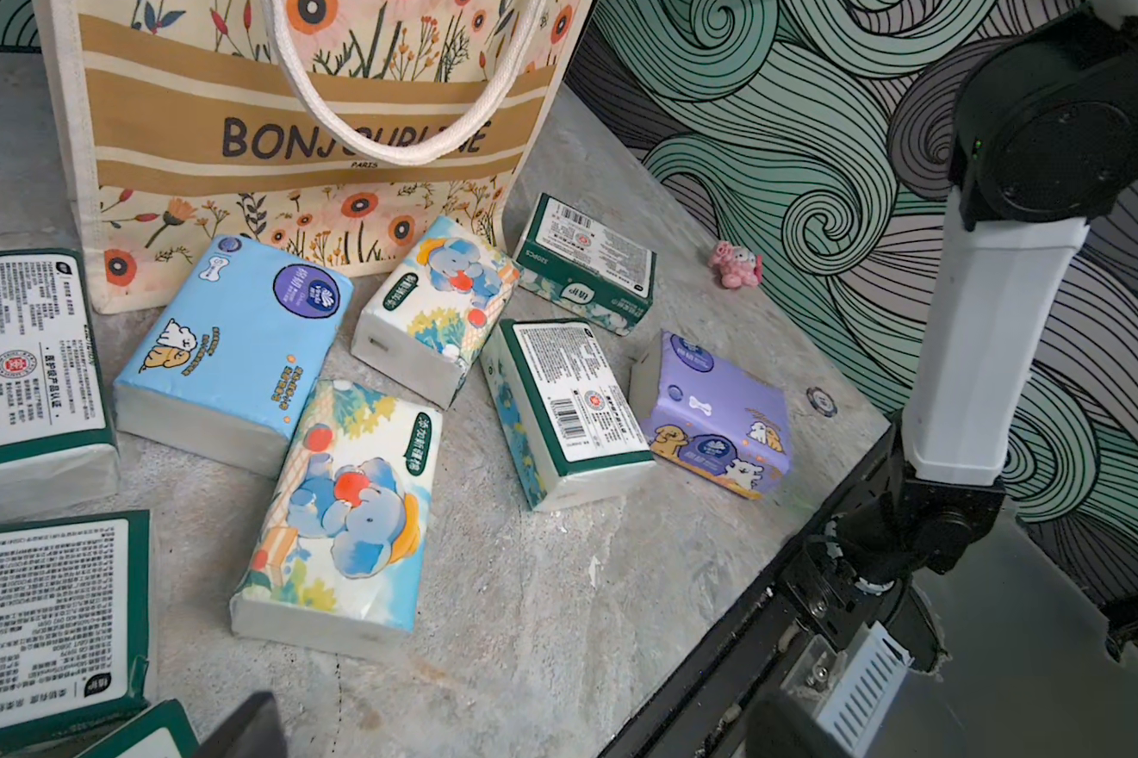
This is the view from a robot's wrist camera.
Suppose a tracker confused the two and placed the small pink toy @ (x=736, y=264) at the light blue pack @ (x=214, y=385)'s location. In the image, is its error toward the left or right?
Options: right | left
left
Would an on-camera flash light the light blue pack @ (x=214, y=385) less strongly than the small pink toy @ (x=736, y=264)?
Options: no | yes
no
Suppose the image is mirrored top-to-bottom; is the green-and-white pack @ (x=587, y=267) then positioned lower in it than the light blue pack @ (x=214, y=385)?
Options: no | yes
yes
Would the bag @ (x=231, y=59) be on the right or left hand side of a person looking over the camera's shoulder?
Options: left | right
left
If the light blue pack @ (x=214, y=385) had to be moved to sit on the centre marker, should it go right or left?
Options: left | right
right
